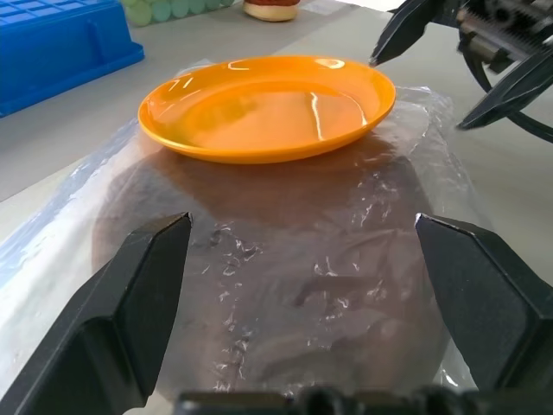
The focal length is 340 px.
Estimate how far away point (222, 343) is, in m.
0.12
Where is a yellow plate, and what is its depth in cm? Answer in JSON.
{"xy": [273, 108], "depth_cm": 26.7}
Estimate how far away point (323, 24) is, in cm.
51.5
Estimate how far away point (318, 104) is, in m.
0.27
